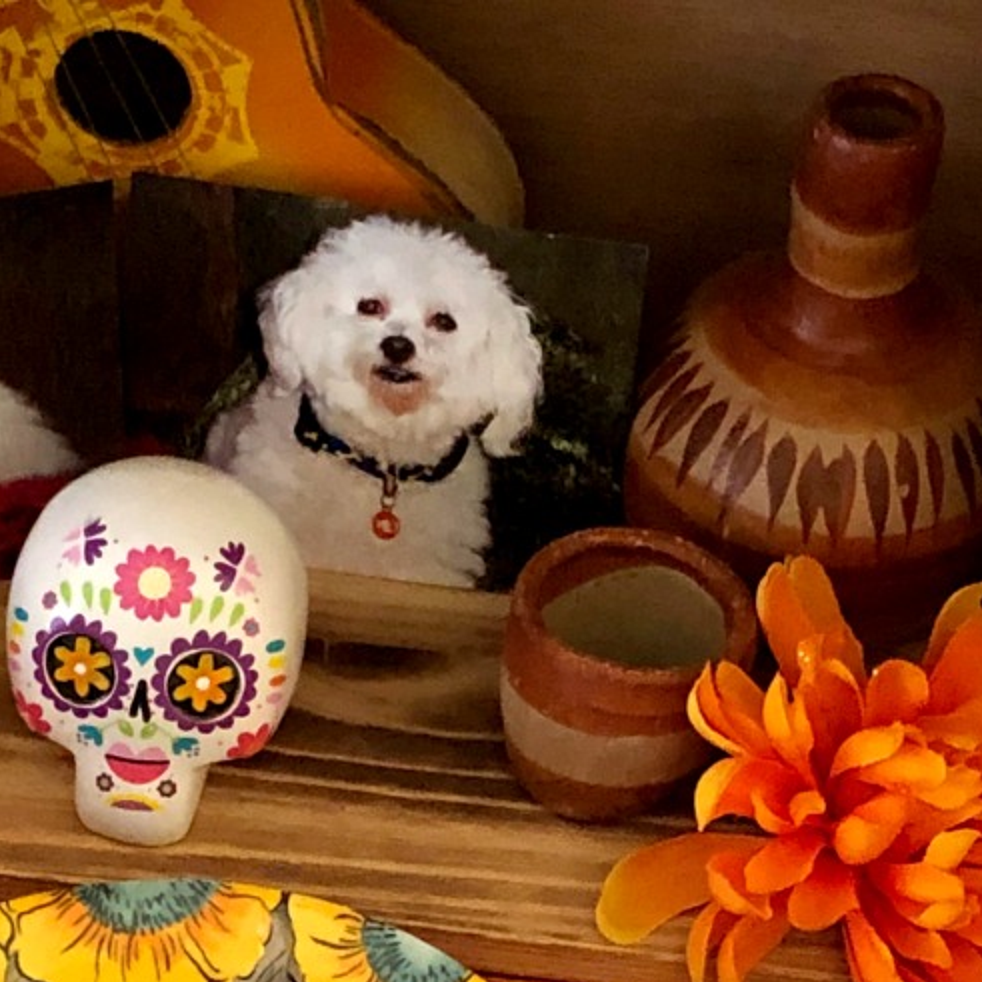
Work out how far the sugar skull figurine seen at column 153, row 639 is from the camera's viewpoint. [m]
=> 0.96 m from the camera.
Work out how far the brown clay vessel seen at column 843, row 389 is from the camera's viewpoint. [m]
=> 0.99 m from the camera.
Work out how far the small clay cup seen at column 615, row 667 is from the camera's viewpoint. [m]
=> 0.97 m from the camera.
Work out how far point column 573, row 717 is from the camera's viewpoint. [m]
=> 0.98 m from the camera.
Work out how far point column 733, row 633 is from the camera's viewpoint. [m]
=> 0.98 m from the camera.
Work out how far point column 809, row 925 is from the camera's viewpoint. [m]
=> 0.95 m from the camera.
